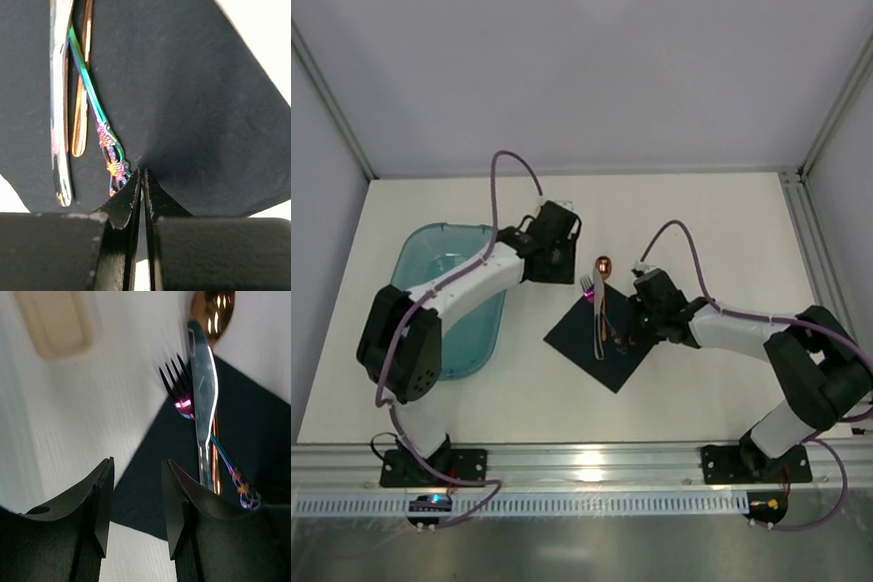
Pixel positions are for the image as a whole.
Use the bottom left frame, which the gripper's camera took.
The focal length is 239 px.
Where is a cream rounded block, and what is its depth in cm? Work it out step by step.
Location: (57, 322)
Endpoints: (26, 327), (89, 313)
Apparent span = sqrt((89 - 26)^2 + (327 - 313)^2) = 65 px
Real span ≈ 5.5 cm
Depth = focal length * real span / apparent span = 239 * 5.5 / 65 = 20.2 cm
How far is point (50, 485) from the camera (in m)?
0.243
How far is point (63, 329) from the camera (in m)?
0.204
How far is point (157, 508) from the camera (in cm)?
26.5
